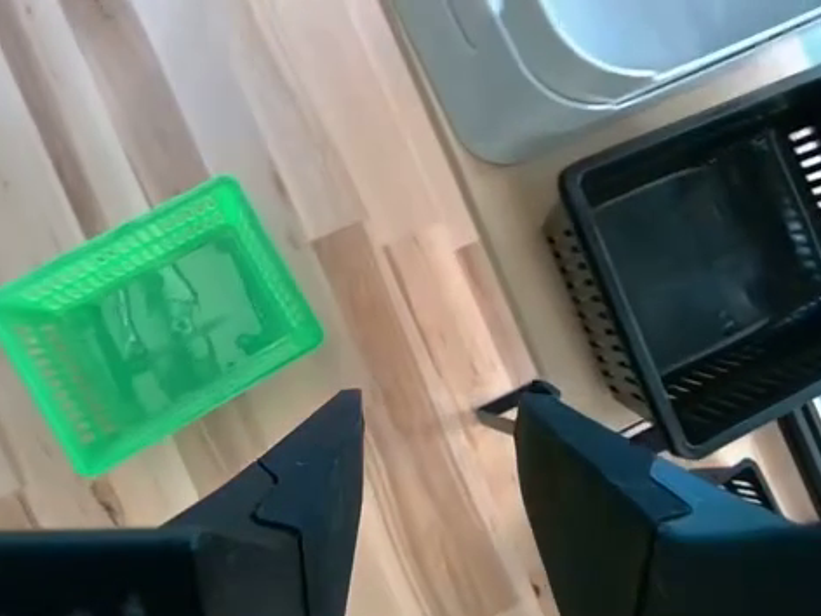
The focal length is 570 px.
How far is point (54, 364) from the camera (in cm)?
33.0
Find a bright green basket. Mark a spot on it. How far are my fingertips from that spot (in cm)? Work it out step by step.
Where the fingertips would meet: pixel (442, 412), depth ~ 10.9 cm
Bright green basket: pixel (160, 319), depth ~ 36.7 cm
Forward = object depth - fingertip depth = 36.7 - 10.9 = 25.8 cm
Right of the fingertips ~ -15.8 cm
Down from the fingertips ~ -1.6 cm
Straight-line distance = sqrt(forward**2 + right**2 + down**2) = sqrt(25.8**2 + (-15.8)**2 + (-1.6)**2) = 30.3 cm
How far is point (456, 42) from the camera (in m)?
0.204
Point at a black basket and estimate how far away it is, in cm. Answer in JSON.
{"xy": [745, 235], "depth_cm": 26.2}
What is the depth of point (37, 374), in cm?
30.7
